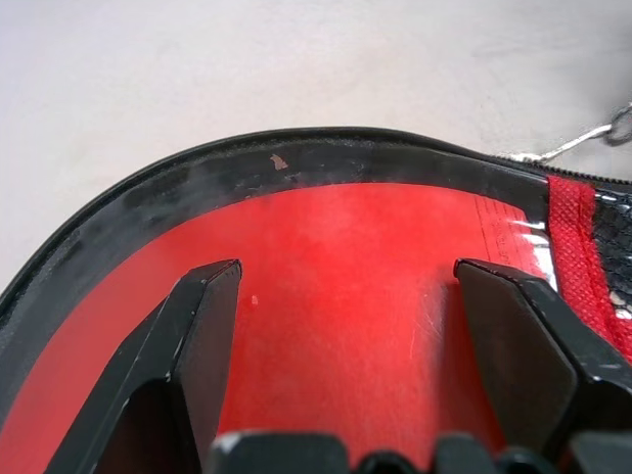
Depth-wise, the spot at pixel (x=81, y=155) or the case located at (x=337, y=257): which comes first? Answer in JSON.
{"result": "case located at (x=337, y=257)"}
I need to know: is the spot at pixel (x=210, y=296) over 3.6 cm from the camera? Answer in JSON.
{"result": true}
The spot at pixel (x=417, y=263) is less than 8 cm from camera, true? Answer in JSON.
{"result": false}
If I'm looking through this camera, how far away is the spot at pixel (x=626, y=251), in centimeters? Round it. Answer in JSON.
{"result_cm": 10}
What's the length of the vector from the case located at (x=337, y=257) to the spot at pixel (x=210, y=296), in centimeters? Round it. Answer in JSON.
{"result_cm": 5}
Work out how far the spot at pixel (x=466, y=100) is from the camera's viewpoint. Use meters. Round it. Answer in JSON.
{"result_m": 0.17}
